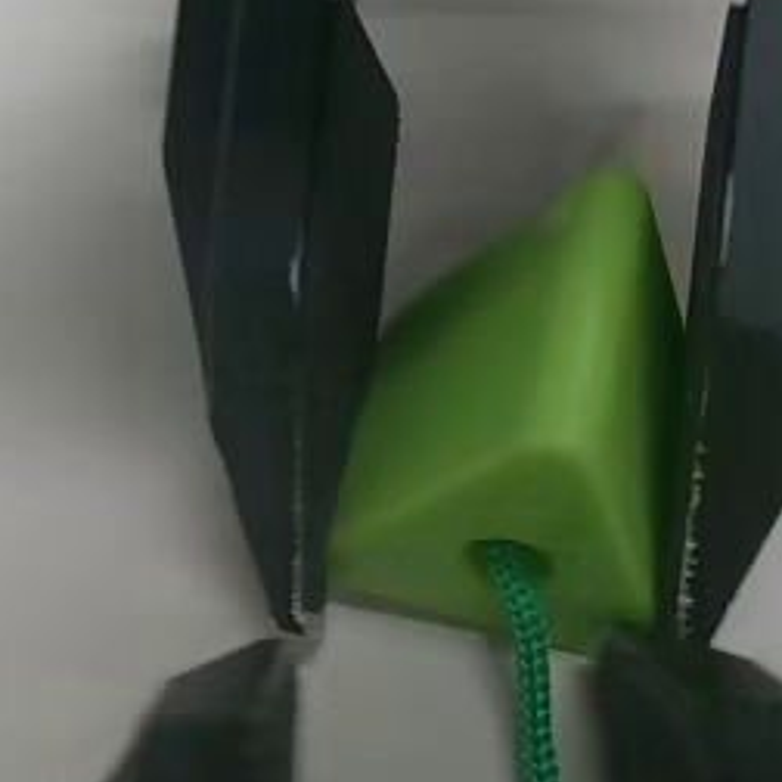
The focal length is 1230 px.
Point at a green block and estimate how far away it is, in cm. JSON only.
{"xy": [519, 380], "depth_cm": 9.4}
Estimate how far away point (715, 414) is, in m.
0.091
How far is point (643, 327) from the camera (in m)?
0.098
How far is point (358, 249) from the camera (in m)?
0.106
